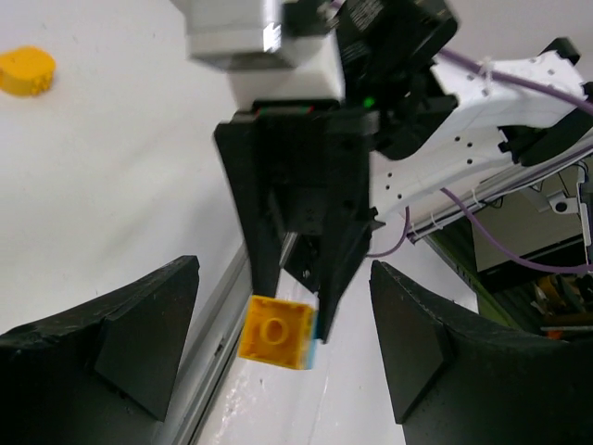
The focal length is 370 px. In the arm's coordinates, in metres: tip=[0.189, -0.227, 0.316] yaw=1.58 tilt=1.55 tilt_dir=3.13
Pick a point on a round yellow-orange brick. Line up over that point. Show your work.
Round yellow-orange brick: at (27, 70)
Going straight down, the gripper lands at: (86, 396)
Offset right in the image ≈ -0.181 m
Offset up in the image ≈ 0.314 m
Image right, in the arm's axes = (cos(yaw), sin(yaw)) = (cos(1.58), sin(1.58)) = (-0.009, 1.000)
Image up, in the arm's axes = (-sin(yaw), cos(yaw)) = (-1.000, -0.009)
Move = offset right × image right + offset up × image up = -0.181 × (-0.009, 1.000) + 0.314 × (-1.000, -0.009) = (-0.312, -0.184) m
Target = tip + move = (0.189, -0.227) + (-0.312, -0.184) = (-0.123, -0.411) m
Distance to move = √((-0.312)² + (-0.184)²) = 0.362 m
Lined up to begin with (within 0.02 m)? 0.362 ≥ 0.02, so no
